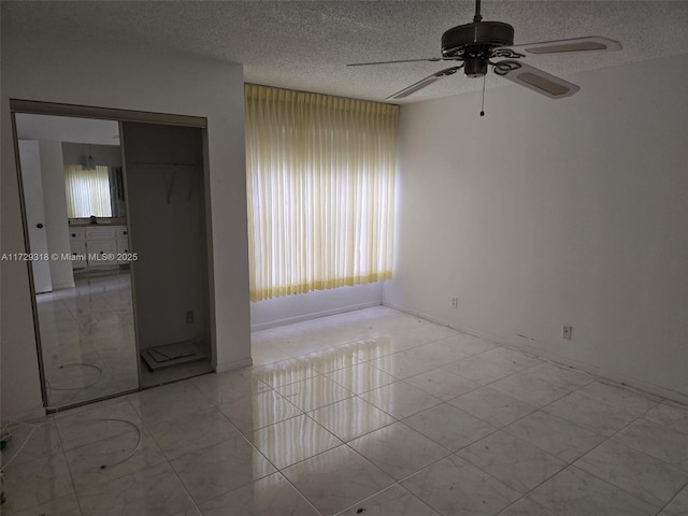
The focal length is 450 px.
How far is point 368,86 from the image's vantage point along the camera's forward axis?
13.5ft

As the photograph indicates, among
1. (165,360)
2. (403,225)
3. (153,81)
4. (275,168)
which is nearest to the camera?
(153,81)

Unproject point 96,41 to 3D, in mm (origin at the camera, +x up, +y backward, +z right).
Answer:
(1361, -2820, -1557)

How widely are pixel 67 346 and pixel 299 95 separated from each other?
3.00 meters

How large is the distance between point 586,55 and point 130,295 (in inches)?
142

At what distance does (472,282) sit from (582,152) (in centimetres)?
160

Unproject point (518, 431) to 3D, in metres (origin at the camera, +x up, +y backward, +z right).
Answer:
(-1.10, -2.85, 1.11)

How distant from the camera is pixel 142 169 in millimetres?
3643

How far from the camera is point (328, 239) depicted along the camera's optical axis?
16.3 ft

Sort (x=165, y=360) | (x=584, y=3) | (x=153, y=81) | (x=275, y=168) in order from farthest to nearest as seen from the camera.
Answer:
(x=275, y=168), (x=165, y=360), (x=153, y=81), (x=584, y=3)

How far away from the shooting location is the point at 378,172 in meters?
5.21

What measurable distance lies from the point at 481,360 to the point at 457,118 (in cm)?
240

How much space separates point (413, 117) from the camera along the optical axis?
5.07 m

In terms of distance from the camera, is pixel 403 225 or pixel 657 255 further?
pixel 403 225

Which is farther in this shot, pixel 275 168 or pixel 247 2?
pixel 275 168

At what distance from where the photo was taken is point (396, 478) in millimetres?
2377

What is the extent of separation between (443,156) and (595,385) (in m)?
2.59

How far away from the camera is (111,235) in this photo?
318 centimetres

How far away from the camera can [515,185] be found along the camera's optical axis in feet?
13.5

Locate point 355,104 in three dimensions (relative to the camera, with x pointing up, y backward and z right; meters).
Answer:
(1.67, -4.88, 0.12)

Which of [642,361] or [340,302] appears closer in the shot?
[642,361]

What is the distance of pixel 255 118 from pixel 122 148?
1.46 meters

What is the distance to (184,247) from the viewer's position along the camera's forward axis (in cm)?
393
